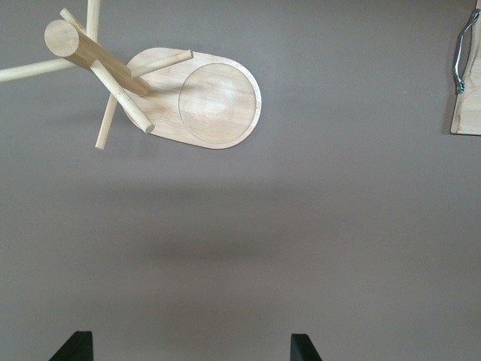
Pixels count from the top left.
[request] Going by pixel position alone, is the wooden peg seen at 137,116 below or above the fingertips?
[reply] In the picture, the wooden peg seen at 137,116 is above the fingertips.
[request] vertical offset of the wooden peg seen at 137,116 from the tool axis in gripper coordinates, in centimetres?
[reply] Go 12.8 centimetres up.
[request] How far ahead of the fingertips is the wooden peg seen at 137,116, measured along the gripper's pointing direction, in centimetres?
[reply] 11.1 centimetres forward.
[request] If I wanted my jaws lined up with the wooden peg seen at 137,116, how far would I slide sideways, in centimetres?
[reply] 5.0 centimetres to the left or so.
